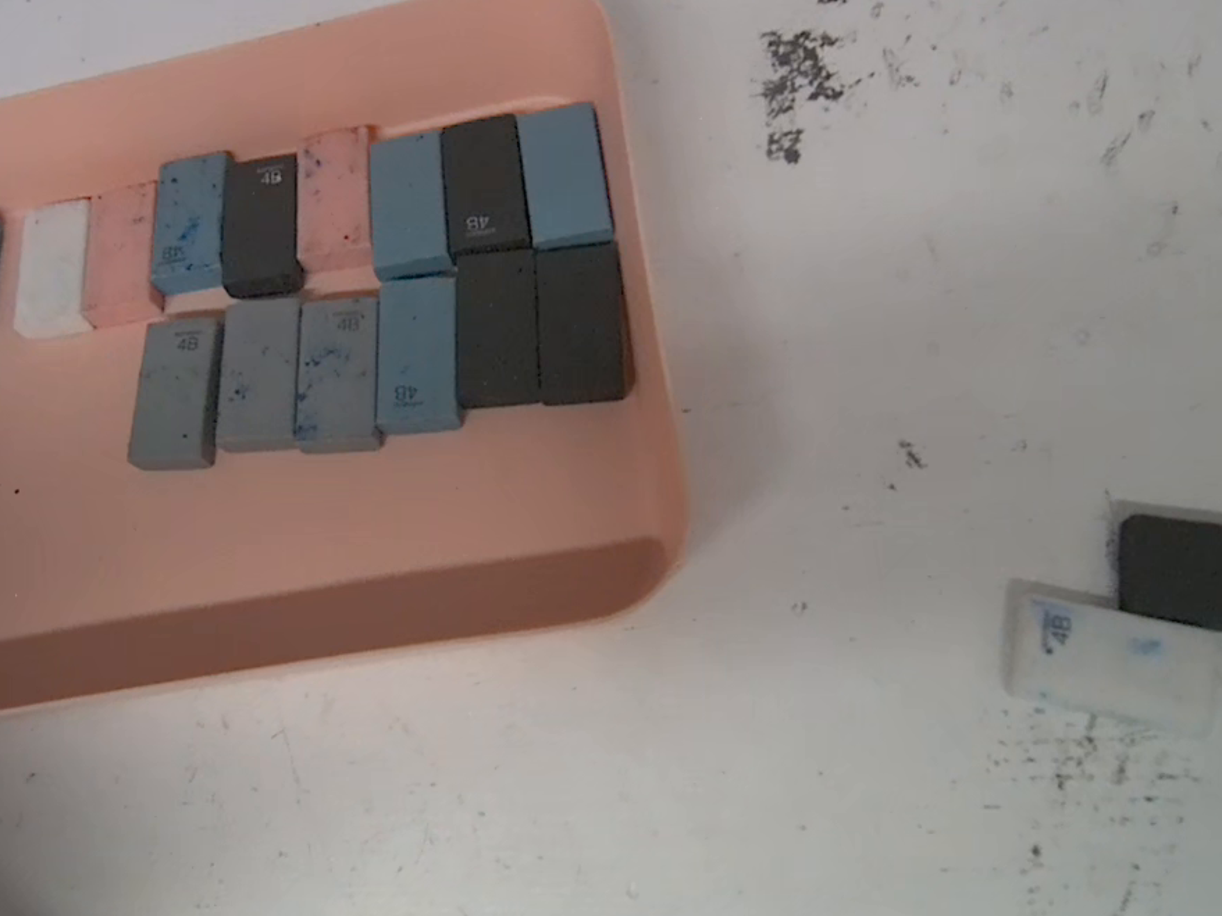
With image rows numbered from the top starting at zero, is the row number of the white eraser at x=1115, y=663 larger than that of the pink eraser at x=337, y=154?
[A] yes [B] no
[A] yes
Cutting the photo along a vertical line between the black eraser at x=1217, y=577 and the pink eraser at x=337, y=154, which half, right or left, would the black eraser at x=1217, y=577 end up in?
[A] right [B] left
[A] right
